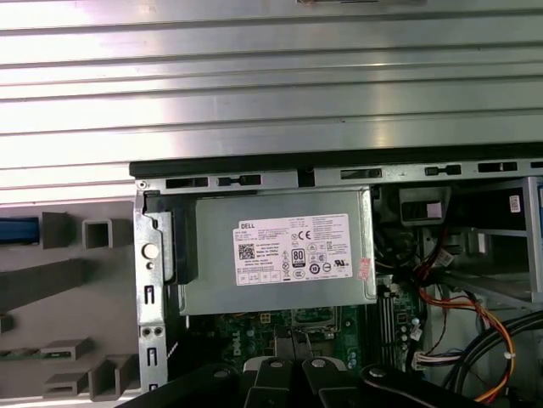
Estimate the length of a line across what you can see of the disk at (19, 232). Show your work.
True size ≈ 2.4 cm
Endpoints: (19, 218), (19, 243)
Size in pixels = 243 - 218 = 25 px
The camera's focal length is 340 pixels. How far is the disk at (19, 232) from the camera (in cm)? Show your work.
Distance from the camera = focal length × true size / size in pixels = 340 × 2.4 / 25 = 32.6 cm
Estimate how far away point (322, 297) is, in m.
0.222
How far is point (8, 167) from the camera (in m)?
0.375
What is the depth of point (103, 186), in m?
0.377
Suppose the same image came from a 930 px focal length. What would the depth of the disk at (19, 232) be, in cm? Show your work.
Distance from the camera = focal length × true size / size in pixels = 930 × 2.4 / 25 = 89.3 cm
